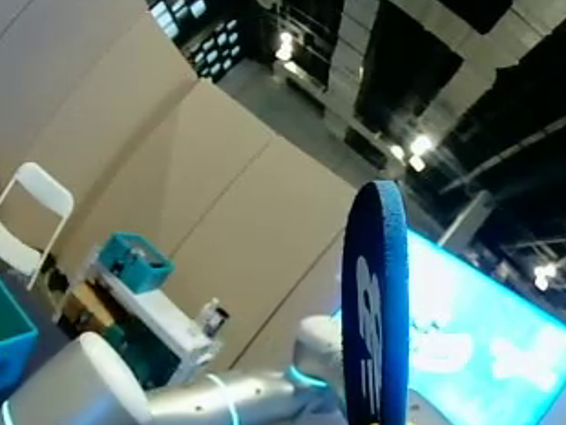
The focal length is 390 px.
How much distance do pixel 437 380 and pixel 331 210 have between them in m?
1.15

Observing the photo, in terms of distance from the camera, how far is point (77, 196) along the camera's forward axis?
2.44 metres

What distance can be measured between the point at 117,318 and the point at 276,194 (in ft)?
3.74

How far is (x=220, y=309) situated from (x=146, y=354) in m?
0.46

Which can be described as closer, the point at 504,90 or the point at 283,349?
the point at 283,349

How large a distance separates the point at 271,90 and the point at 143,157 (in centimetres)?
706.2

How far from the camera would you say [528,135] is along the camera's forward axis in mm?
5219

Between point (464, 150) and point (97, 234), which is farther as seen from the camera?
point (464, 150)

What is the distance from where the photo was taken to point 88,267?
1803mm

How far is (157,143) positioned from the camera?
2.59 metres

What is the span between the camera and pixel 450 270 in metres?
1.56

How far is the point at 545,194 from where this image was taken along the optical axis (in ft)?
18.59

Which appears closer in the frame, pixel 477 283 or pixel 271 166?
pixel 477 283

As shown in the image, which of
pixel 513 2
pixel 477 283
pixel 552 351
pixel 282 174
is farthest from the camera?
pixel 513 2

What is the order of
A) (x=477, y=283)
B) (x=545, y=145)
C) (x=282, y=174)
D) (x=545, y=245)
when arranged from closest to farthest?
(x=477, y=283)
(x=282, y=174)
(x=545, y=145)
(x=545, y=245)

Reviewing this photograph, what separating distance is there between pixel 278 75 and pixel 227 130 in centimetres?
716.1

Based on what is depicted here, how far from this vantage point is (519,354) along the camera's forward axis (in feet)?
3.94

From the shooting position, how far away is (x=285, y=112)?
29.505ft

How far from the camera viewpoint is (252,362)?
2.01m

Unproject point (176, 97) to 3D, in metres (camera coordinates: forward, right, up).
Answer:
(2.711, -0.824, 0.849)

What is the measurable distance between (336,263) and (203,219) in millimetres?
856

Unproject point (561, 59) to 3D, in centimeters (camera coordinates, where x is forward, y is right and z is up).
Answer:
(392.8, 347.5, 228.7)

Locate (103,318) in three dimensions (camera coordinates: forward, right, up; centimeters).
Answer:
(167.7, -89.6, -44.9)
